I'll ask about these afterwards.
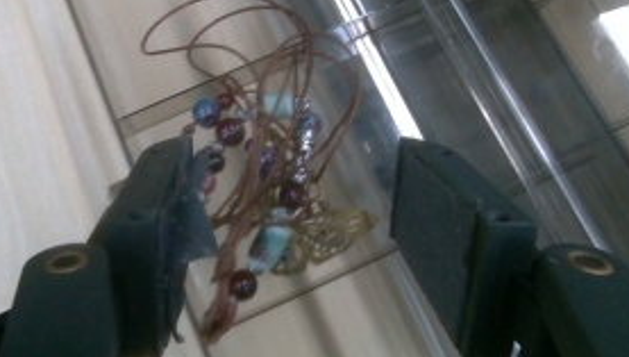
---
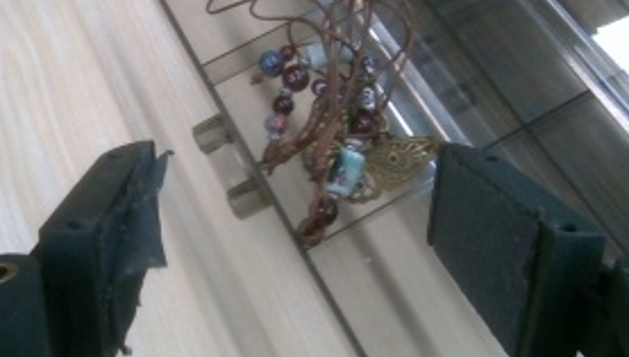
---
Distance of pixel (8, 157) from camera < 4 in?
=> No.
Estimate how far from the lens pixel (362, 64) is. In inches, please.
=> 6.7
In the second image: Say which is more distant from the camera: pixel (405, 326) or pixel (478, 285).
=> pixel (405, 326)
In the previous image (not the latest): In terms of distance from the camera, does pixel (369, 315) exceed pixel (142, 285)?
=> Yes.
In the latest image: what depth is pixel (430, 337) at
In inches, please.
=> 9.0
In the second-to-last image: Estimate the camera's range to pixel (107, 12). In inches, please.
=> 9.1
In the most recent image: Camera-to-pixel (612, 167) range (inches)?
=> 10.5
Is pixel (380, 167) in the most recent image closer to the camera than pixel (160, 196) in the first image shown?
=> No.
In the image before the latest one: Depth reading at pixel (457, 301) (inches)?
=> 3.2
